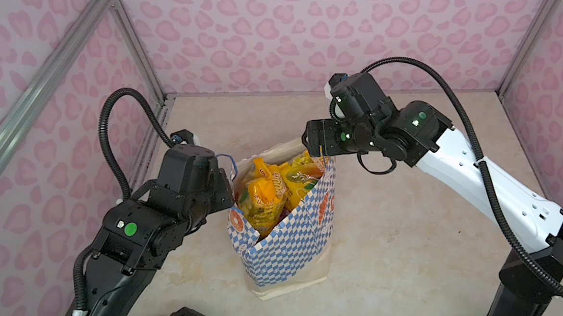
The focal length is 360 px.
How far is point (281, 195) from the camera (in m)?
0.742
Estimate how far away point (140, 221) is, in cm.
42.4
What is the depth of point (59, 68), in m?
0.737
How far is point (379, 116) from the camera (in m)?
0.525
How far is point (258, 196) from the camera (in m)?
0.683
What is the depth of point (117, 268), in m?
0.405
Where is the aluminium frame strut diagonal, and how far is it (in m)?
(53, 58), 0.750 m
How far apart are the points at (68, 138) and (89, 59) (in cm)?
20.6
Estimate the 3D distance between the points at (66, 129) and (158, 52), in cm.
39.3
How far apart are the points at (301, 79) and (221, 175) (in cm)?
68.1
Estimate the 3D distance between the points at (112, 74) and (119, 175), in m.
0.648
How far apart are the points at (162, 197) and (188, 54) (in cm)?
75.4
